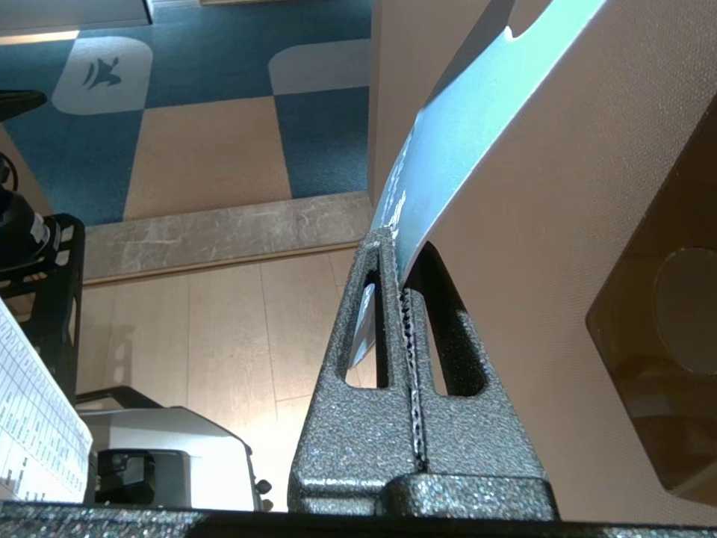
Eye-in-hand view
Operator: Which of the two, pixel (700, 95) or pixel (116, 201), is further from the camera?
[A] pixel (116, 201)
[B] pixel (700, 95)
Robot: [A]
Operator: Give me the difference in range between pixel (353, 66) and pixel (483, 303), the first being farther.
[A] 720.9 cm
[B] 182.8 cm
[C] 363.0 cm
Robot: [B]
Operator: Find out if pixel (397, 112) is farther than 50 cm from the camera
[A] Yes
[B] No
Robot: [A]
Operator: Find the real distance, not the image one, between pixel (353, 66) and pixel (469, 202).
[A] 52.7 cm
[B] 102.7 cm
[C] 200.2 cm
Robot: [C]
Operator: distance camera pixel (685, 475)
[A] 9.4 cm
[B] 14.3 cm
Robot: [B]
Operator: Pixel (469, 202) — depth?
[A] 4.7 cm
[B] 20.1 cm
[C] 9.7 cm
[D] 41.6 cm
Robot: [D]
